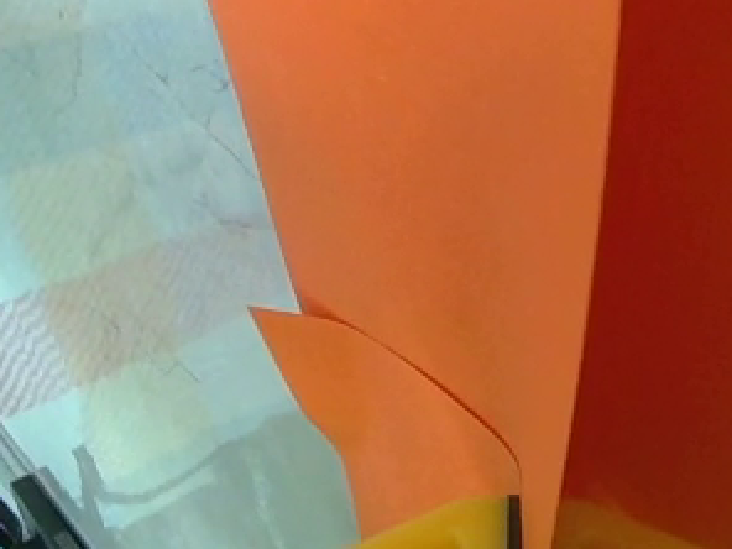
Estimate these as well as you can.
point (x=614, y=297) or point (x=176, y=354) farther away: Point (x=176, y=354)
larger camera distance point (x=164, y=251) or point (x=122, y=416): Point (x=122, y=416)
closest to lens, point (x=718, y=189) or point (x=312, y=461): Point (x=718, y=189)
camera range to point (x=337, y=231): 13.4 centimeters
